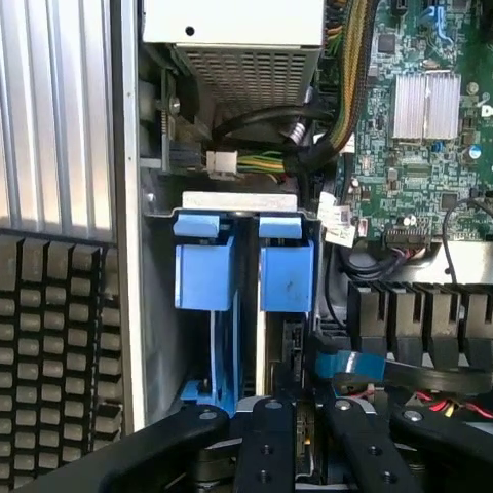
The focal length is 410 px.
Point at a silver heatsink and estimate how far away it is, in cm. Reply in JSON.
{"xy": [427, 98], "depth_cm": 27.4}
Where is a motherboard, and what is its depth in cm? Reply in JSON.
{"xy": [450, 130], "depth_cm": 27.6}
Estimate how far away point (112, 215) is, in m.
0.32
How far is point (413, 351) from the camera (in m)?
0.23
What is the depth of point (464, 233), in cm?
29.6
